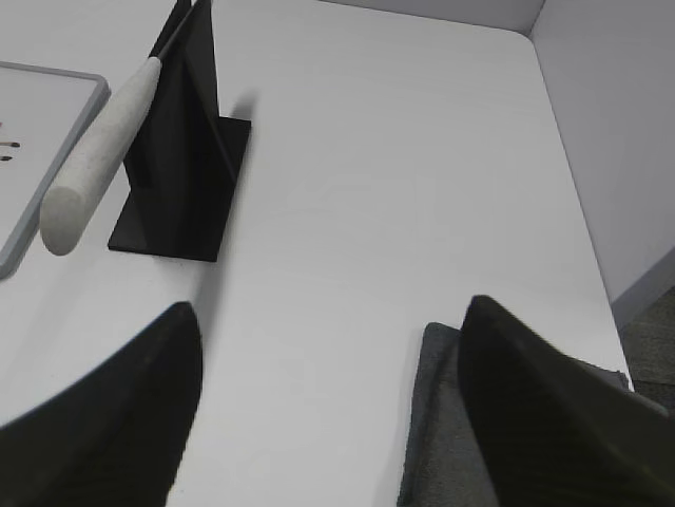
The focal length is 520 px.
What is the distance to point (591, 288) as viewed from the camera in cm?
41.1

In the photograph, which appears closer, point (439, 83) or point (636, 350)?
point (439, 83)

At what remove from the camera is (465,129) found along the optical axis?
1.673ft

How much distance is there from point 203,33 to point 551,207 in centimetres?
32.1

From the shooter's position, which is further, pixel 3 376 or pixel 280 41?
pixel 280 41

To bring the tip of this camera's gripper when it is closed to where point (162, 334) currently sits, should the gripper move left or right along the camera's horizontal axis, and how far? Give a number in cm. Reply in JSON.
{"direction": "left", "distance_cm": 3.3}

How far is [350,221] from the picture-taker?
1.386 feet

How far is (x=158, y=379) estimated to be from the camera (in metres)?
0.093

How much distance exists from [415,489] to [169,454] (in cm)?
23.3

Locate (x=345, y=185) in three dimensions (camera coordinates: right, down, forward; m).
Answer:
(0.005, -0.042, 0.446)

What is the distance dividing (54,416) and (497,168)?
0.456 m

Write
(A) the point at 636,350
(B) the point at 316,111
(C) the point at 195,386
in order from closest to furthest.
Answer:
(C) the point at 195,386
(B) the point at 316,111
(A) the point at 636,350

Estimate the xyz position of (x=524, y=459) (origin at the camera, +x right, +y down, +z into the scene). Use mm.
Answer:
(31, 38, 89)

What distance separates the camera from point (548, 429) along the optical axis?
0.259 ft

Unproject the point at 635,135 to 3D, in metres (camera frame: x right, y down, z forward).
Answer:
(0.228, -0.076, 0.402)

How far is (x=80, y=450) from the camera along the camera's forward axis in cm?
6.7

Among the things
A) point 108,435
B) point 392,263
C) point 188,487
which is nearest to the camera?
point 108,435

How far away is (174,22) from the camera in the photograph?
34.8 centimetres

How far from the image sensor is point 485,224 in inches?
17.25

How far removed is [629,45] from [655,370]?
92.1cm

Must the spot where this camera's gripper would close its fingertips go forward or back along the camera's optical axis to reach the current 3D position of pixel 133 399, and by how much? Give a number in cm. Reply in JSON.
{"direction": "back", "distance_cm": 3.9}

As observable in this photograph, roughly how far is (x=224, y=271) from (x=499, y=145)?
29.2cm

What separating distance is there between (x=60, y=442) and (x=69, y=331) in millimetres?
305

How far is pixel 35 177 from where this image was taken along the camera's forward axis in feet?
1.315

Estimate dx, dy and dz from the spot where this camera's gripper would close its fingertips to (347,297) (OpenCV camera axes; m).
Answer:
(0.007, 0.021, 0.258)

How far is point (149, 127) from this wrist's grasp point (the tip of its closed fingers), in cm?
21.6
